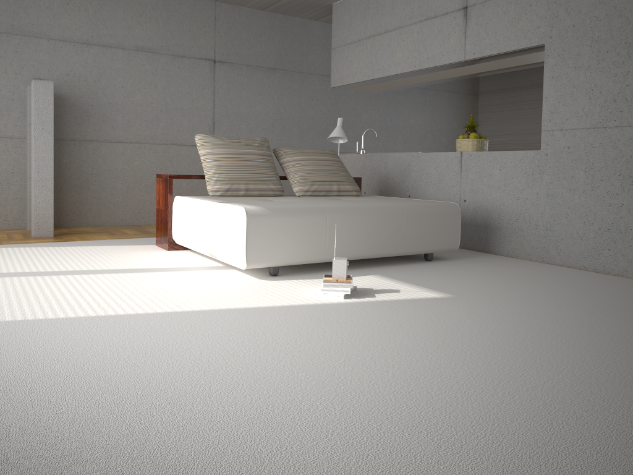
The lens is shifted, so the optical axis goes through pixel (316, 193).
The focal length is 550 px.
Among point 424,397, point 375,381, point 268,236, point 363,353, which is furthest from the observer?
point 268,236

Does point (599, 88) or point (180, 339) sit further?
point (599, 88)

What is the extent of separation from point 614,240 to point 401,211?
170 cm

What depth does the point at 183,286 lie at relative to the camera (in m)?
3.62

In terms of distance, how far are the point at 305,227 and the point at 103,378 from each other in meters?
2.18

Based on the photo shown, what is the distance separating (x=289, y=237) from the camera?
3981mm

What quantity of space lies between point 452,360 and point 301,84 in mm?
6764

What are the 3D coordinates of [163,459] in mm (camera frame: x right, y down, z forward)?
(-414, 719, 1480)

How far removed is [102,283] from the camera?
3658 mm

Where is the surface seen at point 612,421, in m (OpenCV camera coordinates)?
(0.96, 0.74, 1.77)

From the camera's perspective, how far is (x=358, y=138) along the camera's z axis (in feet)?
30.2

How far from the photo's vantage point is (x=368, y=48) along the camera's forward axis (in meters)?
7.06

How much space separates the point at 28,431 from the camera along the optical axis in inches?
63.7

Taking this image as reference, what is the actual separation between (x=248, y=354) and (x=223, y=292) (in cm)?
120

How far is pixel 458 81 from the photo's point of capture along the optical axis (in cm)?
1041

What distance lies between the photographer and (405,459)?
4.94ft

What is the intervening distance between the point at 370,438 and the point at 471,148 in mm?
4788

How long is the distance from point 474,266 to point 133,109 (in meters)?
4.87

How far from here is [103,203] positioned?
7.08 metres

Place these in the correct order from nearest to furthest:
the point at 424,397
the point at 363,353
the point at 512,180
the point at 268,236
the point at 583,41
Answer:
the point at 424,397 < the point at 363,353 < the point at 268,236 < the point at 583,41 < the point at 512,180

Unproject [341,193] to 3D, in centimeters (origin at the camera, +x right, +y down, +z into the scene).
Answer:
(26, 0, 563)

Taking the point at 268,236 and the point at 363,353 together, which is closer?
the point at 363,353

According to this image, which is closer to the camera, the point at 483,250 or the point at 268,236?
the point at 268,236
